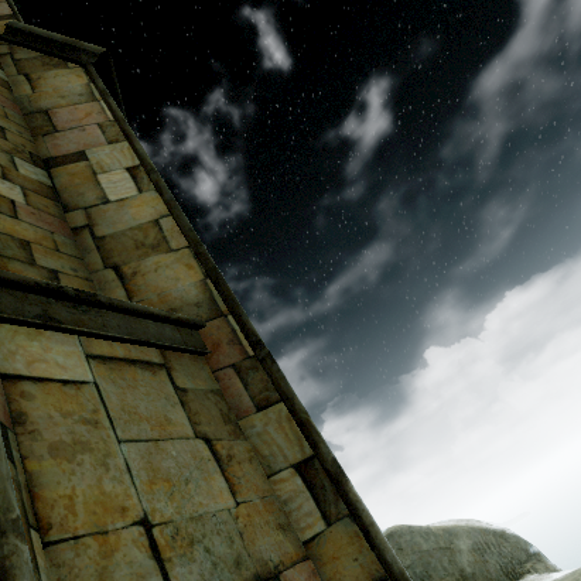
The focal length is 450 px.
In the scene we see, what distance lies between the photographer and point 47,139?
485 centimetres

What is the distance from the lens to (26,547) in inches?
50.4

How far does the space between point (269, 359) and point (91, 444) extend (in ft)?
4.59

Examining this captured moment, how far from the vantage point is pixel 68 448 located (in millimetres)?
1899

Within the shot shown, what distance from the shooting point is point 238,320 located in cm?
339

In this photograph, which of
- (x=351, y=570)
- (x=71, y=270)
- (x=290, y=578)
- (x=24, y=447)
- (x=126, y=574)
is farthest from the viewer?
(x=71, y=270)

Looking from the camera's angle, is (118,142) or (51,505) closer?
(51,505)

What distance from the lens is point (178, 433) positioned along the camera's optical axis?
2.43m

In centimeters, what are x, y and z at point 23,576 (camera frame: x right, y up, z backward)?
(-77, -82, -121)

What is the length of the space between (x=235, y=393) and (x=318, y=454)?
0.71 m

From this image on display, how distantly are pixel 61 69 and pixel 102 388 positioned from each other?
4.89 m

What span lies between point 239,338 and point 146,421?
1.13 metres

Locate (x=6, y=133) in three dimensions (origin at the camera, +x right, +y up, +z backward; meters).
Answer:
(-2.63, 1.41, -4.51)

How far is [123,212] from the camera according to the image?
165 inches

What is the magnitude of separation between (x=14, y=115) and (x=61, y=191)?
1.29 meters

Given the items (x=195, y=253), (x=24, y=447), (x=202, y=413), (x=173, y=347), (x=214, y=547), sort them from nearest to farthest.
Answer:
(x=24, y=447)
(x=214, y=547)
(x=202, y=413)
(x=173, y=347)
(x=195, y=253)

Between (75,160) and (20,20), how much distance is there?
323 cm

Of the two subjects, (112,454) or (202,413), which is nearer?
(112,454)

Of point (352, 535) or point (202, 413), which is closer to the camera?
point (352, 535)

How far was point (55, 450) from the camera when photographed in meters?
1.85

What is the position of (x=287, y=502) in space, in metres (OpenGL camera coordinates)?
(-0.02, -1.28, -2.56)

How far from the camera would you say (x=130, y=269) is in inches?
147

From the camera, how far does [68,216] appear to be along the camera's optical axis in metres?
4.11
